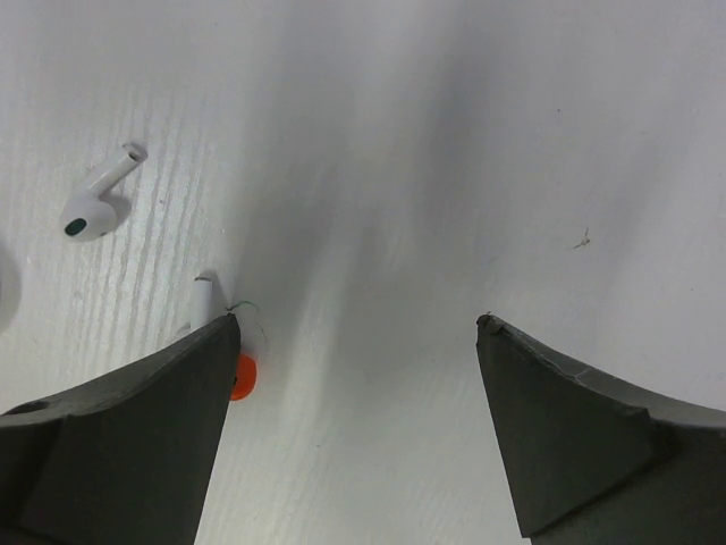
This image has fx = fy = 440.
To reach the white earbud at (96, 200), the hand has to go left.
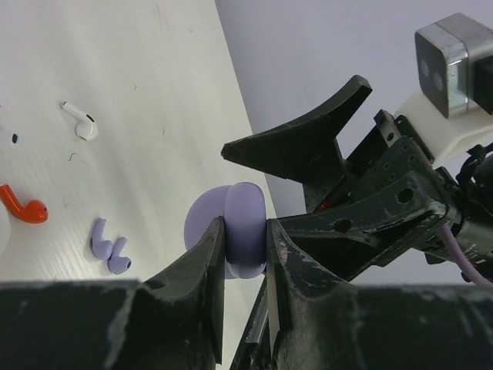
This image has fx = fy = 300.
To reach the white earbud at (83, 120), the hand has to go left.
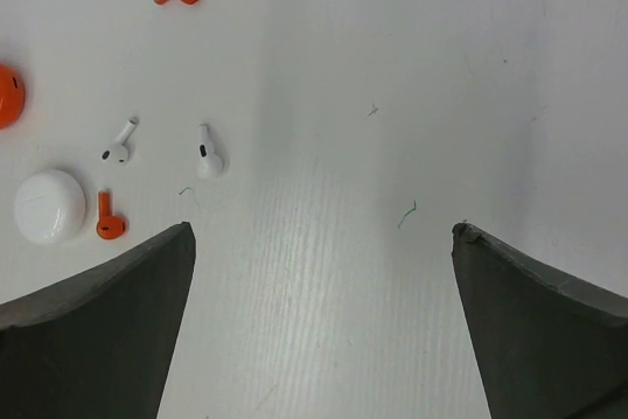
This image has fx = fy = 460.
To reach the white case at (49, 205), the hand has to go left.
